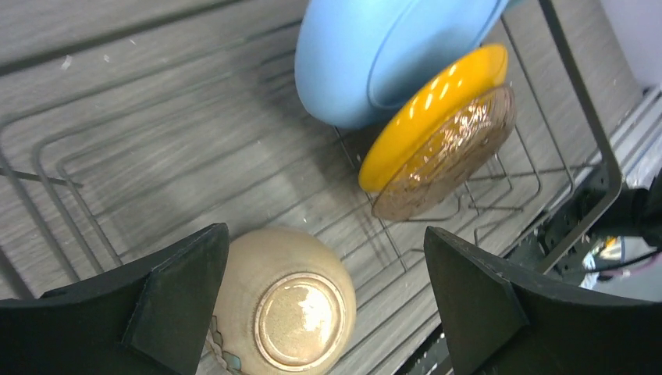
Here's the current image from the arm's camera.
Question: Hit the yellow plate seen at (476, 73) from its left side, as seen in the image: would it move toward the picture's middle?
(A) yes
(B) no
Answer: B

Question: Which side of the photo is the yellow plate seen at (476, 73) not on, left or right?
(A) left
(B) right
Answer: A

